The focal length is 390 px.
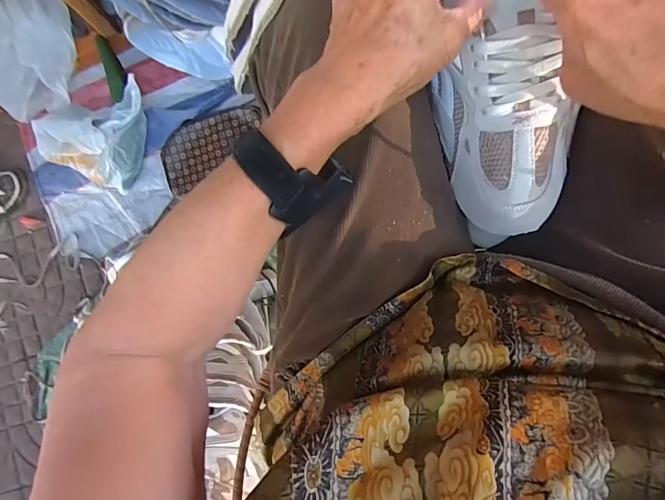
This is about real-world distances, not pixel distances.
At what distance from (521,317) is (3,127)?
968 mm

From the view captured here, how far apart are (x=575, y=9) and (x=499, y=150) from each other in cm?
10.5

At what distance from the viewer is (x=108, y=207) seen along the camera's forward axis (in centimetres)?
76.3

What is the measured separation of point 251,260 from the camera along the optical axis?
0.790 feet

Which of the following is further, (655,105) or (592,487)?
(655,105)

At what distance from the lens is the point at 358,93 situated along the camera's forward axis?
0.734 feet

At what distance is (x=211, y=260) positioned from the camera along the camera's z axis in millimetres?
224

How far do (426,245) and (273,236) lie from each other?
13.2cm

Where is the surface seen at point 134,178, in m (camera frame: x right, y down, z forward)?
(-0.379, -0.135, 0.737)

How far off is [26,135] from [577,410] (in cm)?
97.8

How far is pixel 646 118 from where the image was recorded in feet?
0.690

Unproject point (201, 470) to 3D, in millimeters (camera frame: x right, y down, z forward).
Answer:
(-83, 139, 240)

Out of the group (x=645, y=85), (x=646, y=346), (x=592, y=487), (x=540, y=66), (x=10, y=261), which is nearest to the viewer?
(x=592, y=487)

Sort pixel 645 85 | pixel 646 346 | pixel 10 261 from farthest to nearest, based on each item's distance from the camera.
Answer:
pixel 10 261 → pixel 646 346 → pixel 645 85

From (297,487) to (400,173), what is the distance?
0.225 metres

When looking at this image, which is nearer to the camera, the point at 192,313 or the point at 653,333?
the point at 192,313

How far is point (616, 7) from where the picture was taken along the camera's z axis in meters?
0.197

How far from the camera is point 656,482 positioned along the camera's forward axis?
163mm

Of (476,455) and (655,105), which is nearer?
(476,455)

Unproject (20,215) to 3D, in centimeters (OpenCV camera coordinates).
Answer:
(-62.4, -7.0, 76.1)

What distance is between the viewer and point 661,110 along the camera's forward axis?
0.652 ft

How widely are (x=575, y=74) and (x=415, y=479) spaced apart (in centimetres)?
22.9

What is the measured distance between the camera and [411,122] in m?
0.309
